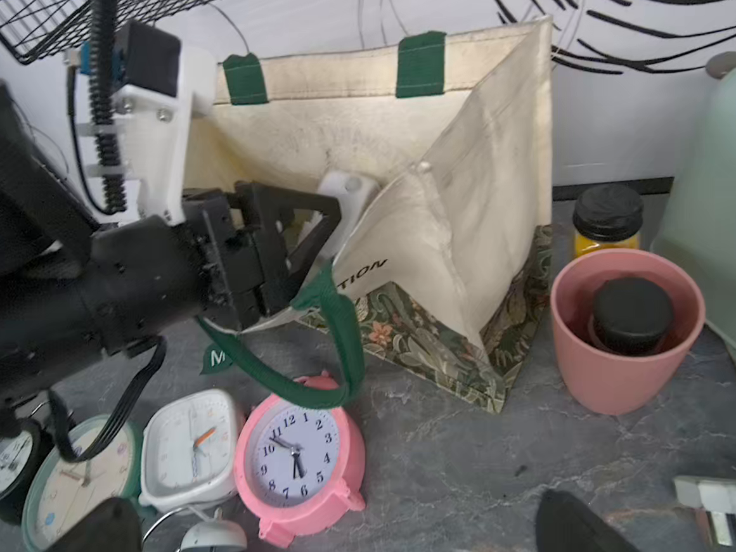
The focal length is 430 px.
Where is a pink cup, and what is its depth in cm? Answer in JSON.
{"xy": [617, 381], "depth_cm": 26.3}
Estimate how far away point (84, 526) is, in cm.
8.1
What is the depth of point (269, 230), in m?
0.23
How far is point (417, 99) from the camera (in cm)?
30.5
